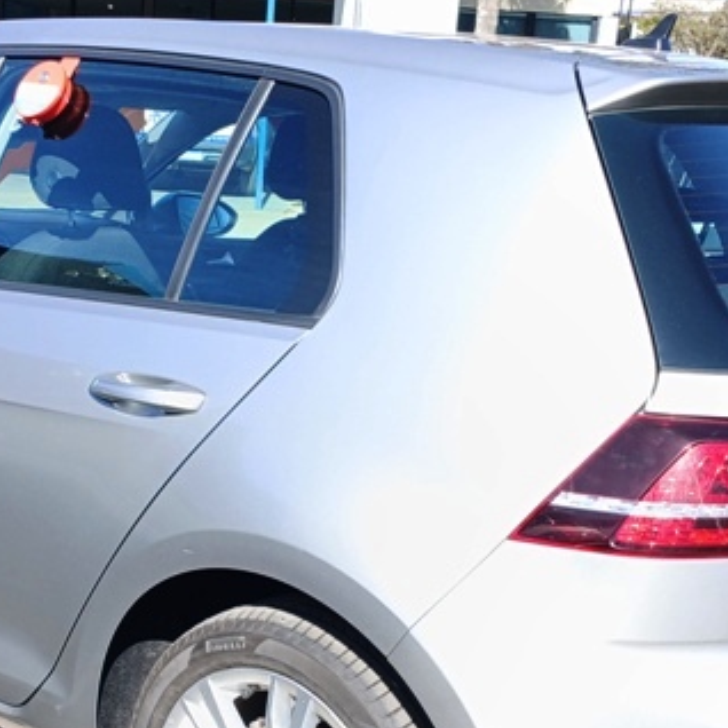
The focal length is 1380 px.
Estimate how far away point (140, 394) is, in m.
1.89
